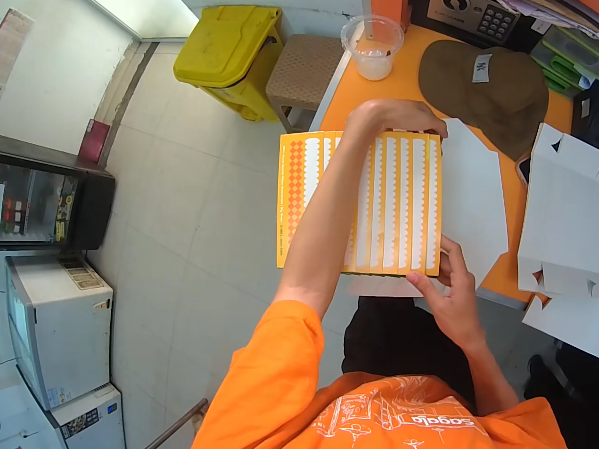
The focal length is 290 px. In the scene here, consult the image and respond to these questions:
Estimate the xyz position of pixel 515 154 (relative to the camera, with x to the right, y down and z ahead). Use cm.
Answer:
(34.9, -11.6, 36.7)

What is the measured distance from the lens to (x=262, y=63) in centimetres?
100.5

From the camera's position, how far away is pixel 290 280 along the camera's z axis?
29.1cm

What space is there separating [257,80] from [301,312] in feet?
3.281

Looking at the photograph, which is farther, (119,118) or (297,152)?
(119,118)

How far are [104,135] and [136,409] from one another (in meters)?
2.238

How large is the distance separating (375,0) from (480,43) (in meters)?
0.214

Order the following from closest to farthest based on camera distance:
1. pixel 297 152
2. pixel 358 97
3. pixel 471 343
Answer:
pixel 471 343 < pixel 297 152 < pixel 358 97

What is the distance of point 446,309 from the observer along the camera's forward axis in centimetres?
27.2

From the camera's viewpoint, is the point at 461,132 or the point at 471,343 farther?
the point at 461,132

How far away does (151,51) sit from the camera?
1.794 metres

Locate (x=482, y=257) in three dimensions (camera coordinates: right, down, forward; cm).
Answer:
(27.5, 5.3, 37.5)

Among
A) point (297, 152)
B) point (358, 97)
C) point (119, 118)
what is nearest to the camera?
point (297, 152)

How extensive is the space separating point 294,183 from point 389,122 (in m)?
0.136

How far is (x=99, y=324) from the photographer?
166.3 cm

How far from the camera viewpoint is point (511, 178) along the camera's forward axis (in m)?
0.373

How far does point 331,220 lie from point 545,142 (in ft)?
1.232

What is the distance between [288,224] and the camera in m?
0.360

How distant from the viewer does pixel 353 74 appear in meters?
0.447

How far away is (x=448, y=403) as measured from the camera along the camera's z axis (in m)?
0.274

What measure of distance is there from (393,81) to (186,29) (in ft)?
6.461

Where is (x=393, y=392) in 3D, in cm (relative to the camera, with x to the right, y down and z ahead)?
(10.4, 20.6, 29.3)
